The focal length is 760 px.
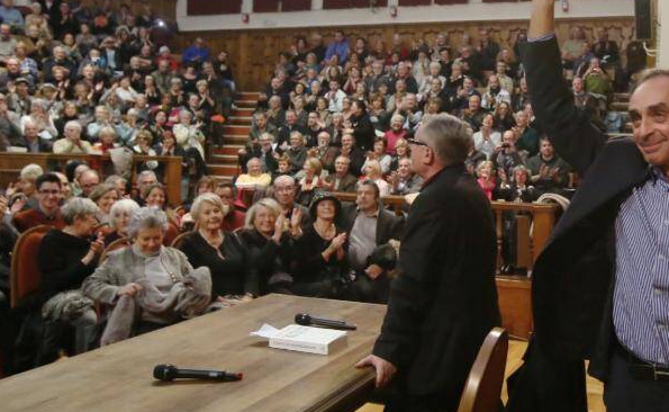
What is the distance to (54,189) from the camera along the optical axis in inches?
192

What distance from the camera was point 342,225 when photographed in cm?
529

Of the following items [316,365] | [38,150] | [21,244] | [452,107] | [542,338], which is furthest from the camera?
[452,107]

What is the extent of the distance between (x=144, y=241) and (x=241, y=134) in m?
9.86

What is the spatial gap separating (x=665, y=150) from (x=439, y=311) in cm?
94

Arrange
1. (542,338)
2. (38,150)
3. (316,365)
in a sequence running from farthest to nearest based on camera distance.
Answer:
(38,150), (316,365), (542,338)

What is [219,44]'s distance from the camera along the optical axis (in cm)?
1526

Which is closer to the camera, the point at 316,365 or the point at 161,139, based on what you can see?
the point at 316,365

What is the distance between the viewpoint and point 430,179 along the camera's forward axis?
7.95 feet

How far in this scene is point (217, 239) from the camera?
448 centimetres

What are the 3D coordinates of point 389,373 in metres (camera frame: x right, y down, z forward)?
(0.16, 0.48, 2.18)

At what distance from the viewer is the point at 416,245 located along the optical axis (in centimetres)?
229

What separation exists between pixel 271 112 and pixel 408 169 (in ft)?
15.1

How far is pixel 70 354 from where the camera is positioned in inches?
162

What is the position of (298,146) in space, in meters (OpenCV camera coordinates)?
(-0.48, -0.79, 10.16)

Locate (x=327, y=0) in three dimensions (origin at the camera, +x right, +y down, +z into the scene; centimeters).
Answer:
(-13, -391, 1449)

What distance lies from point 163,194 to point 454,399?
3.63 m

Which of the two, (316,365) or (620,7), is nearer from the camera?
(316,365)

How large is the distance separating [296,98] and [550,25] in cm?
997

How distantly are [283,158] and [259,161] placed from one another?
0.96 m

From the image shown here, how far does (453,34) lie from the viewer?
13327 mm

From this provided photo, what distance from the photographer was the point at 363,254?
5162 mm
